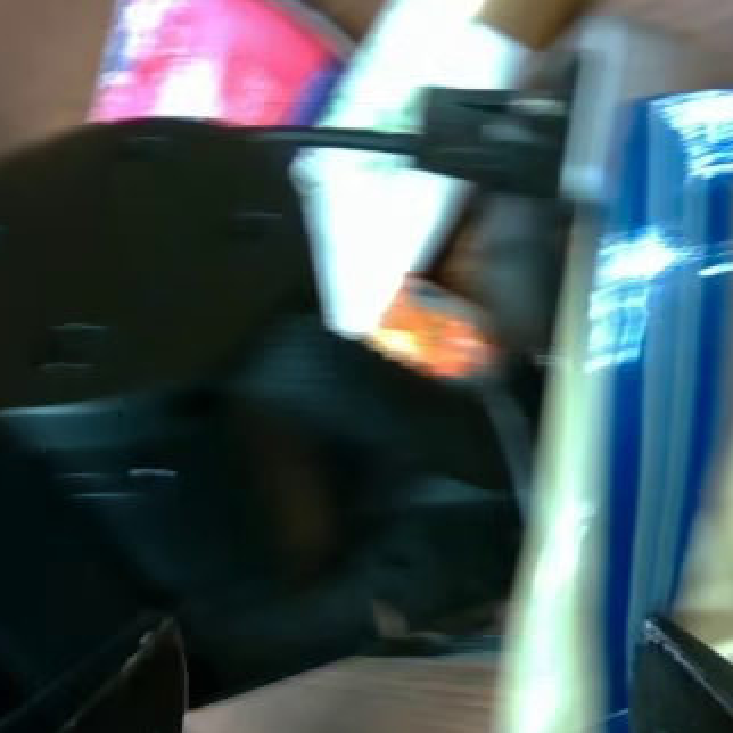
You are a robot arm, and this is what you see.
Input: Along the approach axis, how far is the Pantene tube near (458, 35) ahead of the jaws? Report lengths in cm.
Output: 18.5 centimeters in the pointing direction.
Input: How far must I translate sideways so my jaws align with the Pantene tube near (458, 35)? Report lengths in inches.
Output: Best guess: 0.6 inches right.
